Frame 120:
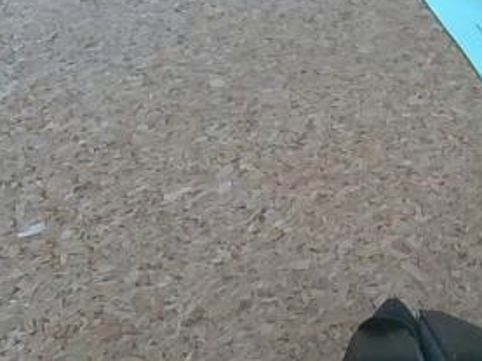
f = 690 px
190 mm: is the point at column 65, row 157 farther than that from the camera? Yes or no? No
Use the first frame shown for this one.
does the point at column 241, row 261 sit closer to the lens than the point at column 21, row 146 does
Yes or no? Yes
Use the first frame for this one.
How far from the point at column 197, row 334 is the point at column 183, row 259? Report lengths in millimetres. 16
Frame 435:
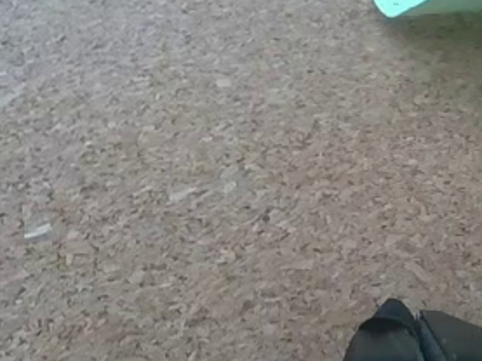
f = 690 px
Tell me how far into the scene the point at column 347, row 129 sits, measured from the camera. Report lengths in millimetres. 142
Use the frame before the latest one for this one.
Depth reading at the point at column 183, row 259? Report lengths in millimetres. 118
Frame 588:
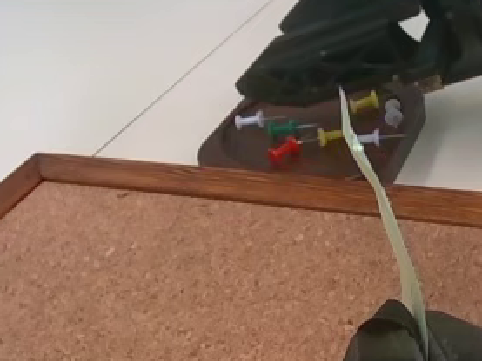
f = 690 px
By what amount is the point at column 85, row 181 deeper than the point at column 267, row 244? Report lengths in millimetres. 65
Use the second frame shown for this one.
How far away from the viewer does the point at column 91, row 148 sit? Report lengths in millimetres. 142
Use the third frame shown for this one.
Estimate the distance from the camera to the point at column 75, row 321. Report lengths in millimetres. 230
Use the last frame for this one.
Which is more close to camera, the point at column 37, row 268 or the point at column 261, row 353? point at column 261, row 353
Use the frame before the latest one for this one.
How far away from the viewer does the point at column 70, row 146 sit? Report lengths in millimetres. 142
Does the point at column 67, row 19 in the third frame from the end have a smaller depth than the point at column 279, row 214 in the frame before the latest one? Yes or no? No
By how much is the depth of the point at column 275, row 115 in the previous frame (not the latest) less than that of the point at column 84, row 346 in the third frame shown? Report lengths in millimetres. 72
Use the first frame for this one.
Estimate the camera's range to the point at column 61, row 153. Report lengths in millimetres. 140
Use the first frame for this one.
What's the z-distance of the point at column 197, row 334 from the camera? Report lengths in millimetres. 106
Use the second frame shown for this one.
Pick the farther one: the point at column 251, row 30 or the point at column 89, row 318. point at column 251, row 30
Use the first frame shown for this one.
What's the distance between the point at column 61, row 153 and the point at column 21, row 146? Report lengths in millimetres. 8
